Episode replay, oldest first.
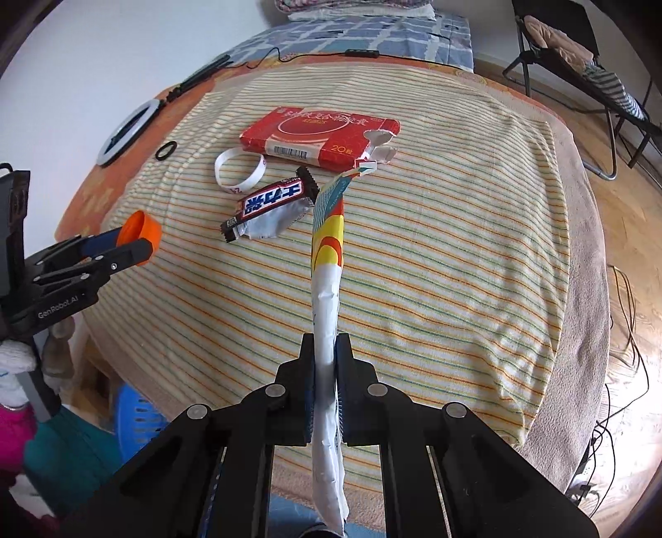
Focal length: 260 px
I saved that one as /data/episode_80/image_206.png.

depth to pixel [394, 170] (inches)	8.2
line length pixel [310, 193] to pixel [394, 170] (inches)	3.1
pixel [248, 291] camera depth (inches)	7.5
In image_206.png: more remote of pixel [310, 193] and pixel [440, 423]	pixel [310, 193]
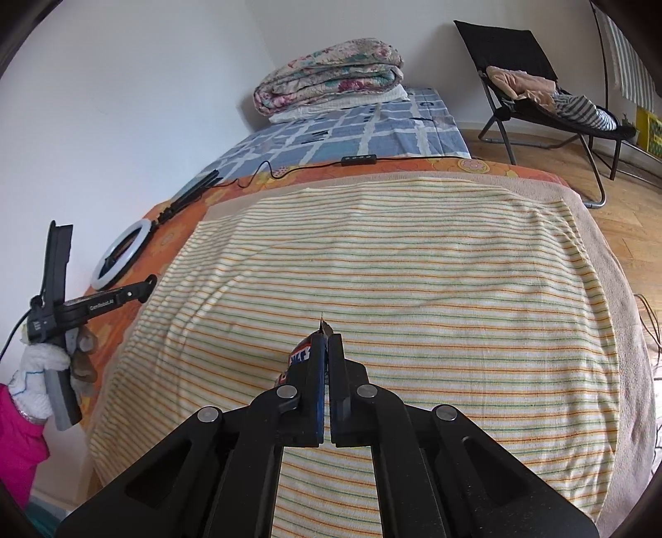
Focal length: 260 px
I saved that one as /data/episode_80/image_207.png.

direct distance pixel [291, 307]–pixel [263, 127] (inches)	52.0
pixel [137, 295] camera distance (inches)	9.6
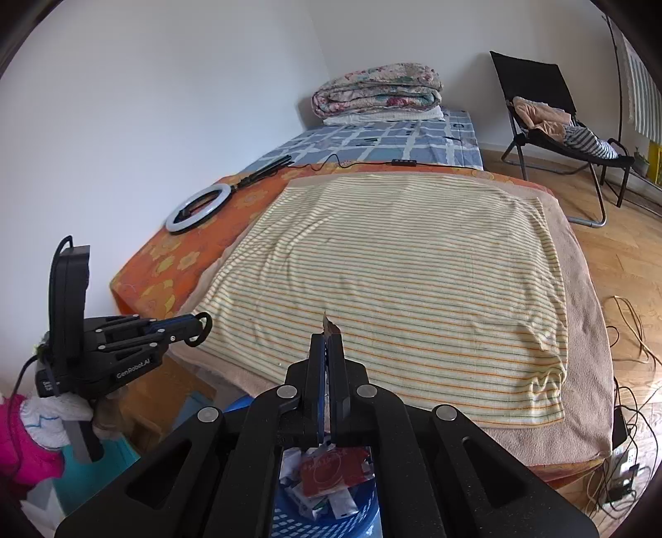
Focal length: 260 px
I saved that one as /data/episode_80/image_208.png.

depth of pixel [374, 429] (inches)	2.5
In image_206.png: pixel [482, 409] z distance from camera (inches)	5.1
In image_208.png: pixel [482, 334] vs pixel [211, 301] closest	pixel [482, 334]
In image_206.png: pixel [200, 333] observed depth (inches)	7.4
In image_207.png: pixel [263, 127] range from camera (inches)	47.4
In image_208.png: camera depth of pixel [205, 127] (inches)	32.5
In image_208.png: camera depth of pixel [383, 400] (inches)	2.9
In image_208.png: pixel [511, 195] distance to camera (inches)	15.7
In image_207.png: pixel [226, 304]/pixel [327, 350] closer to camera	pixel [327, 350]
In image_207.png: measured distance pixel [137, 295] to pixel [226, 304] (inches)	4.7
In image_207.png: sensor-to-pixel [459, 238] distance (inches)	9.2
